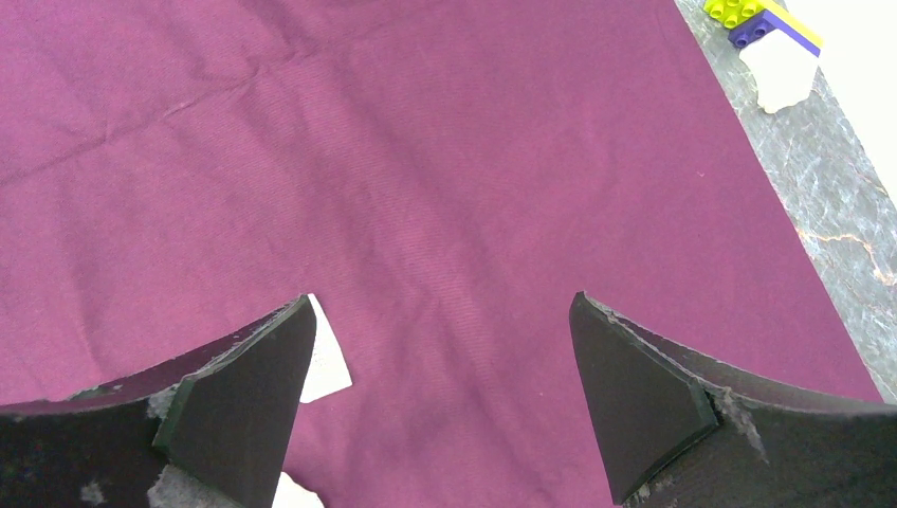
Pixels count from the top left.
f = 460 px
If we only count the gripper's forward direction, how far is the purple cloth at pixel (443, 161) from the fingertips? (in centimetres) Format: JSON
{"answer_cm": 15.4}
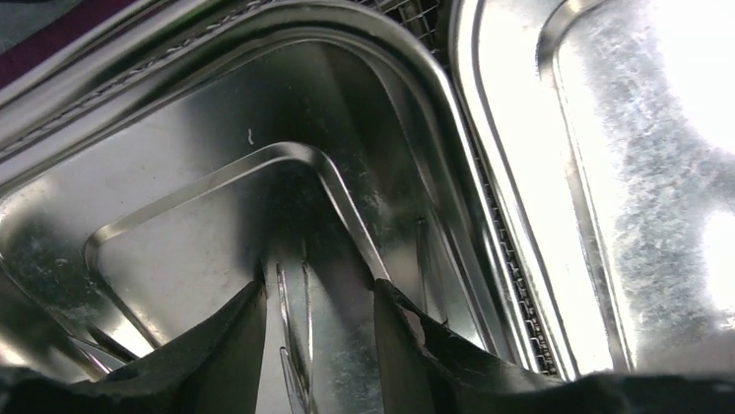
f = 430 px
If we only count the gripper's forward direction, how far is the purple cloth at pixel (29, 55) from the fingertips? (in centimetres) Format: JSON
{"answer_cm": 4.0}
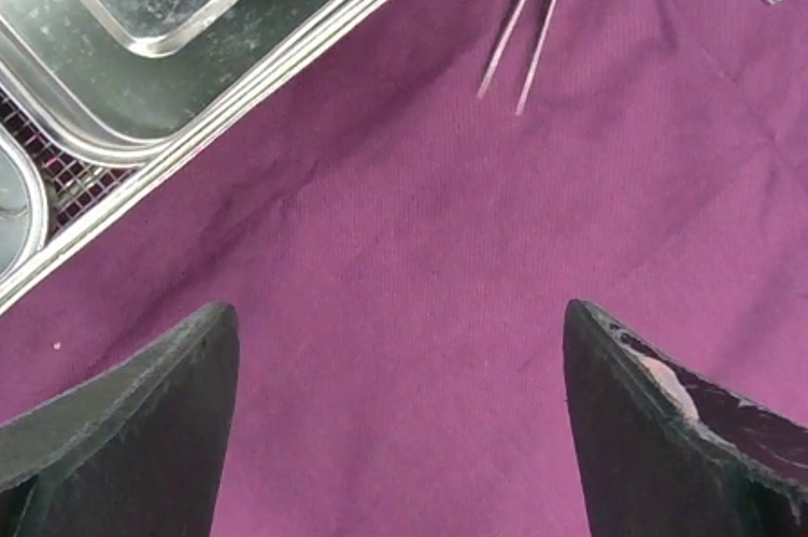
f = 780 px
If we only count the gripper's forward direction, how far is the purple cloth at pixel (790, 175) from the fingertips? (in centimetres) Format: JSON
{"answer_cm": 13.5}
